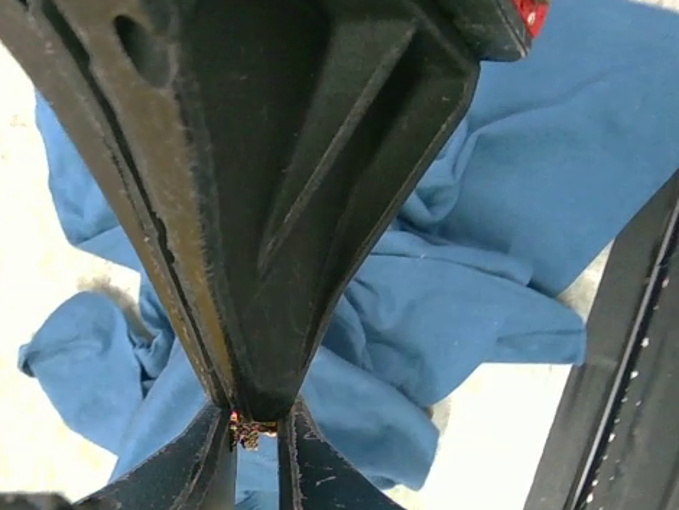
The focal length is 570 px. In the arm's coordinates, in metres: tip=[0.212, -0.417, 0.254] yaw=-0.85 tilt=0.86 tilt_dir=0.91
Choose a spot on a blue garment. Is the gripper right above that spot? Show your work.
Blue garment: at (572, 132)
Going straight down, the gripper lands at: (355, 345)
Gap right in the picture ≈ 0.129 m
Gap up in the picture ≈ 0.130 m
Picture right, in the arm's axes = (cos(yaw), sin(yaw)) = (cos(-0.85), sin(-0.85)) = (0.660, -0.751)
Picture up, in the arm's axes = (-sin(yaw), cos(yaw)) = (0.751, 0.660)
Move = gap right × picture right + gap up × picture up = 0.129 × (0.660, -0.751) + 0.130 × (0.751, 0.660) = (0.183, -0.011) m
Goal = tip + move = (0.212, -0.417) + (0.183, -0.011) = (0.395, -0.428) m
Length of the move = √(0.183² + (-0.011)²) = 0.183 m
Lined up (within 0.02 m)? 0.183 ≥ 0.02, so no
